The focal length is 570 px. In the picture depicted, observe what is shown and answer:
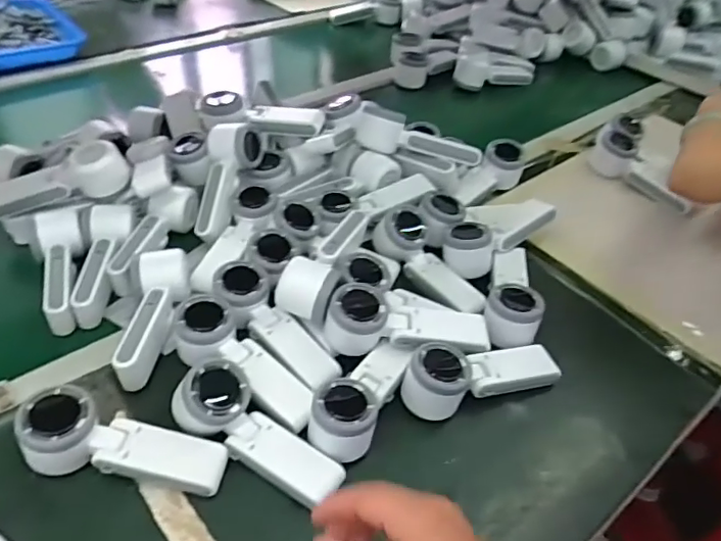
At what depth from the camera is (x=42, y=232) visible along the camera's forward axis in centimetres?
65.2

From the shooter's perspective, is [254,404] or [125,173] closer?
[254,404]

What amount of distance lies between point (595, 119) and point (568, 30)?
11.59 inches

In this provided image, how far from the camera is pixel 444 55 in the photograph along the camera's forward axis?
3.689 ft

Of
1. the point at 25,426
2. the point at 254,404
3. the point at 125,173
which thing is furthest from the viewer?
the point at 125,173

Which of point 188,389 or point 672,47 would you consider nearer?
point 188,389

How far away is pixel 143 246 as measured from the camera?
66.0cm

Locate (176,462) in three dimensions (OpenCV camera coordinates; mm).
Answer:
(-154, 160, 478)

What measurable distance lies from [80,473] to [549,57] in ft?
3.734

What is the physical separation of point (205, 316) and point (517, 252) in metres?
0.383

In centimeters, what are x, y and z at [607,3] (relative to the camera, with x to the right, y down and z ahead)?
(51.8, -56.1, 120.6)

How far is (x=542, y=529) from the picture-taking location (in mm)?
480

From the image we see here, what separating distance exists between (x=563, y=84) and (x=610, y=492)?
37.96 inches

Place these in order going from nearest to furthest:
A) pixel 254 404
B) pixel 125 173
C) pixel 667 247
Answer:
pixel 254 404 → pixel 125 173 → pixel 667 247

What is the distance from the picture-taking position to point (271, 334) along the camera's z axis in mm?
581

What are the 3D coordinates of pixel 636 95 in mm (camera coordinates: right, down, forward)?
(542, -344, 1126)

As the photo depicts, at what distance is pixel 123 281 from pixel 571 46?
1005mm

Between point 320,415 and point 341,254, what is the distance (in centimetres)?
19.5

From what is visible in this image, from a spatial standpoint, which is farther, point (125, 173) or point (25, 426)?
point (125, 173)

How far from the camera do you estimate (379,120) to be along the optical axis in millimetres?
765

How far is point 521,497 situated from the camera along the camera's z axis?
496mm

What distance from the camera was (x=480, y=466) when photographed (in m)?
0.522

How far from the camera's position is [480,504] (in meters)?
0.505
